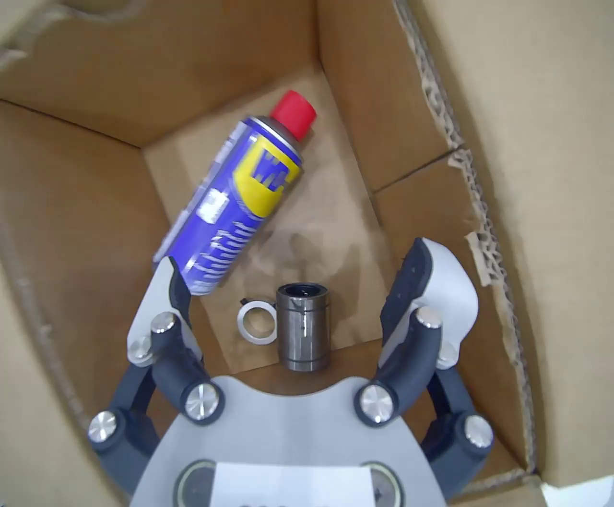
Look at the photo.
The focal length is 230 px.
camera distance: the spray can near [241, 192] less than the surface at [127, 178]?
Yes.

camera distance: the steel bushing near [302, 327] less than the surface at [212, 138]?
Yes.

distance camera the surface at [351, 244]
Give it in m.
~0.235 m.

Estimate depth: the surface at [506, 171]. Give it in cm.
~6.9 cm.

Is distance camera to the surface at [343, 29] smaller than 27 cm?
Yes.

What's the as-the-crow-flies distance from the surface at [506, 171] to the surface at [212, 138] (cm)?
~25.5 cm.

